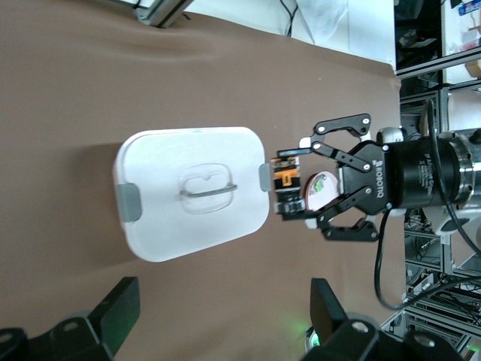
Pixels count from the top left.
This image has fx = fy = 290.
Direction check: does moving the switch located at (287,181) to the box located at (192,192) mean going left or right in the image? Left.
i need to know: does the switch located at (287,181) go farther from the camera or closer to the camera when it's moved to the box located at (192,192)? Farther.
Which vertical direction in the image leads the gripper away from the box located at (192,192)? Down.
